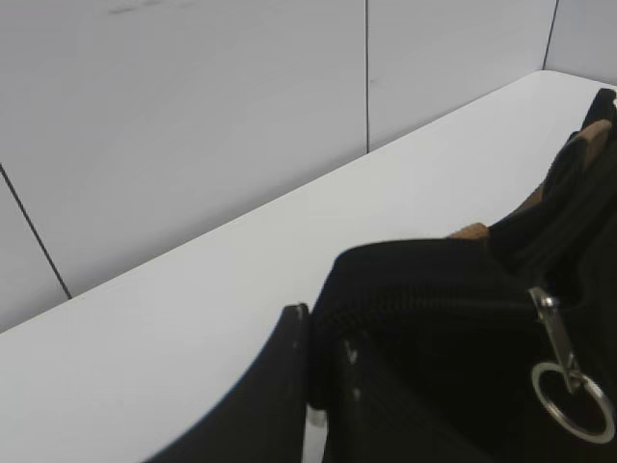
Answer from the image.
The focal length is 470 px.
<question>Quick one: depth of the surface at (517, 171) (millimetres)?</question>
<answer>Close to 531 millimetres.</answer>
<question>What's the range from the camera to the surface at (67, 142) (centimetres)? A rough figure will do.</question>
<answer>About 38 centimetres.</answer>
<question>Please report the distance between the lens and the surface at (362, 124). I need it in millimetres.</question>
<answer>Its depth is about 581 millimetres.</answer>
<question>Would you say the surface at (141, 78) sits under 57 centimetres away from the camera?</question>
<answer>yes</answer>
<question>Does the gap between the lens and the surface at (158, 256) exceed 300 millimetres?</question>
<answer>yes</answer>
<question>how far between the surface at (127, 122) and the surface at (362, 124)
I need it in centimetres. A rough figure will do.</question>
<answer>I'd say 28 centimetres.</answer>
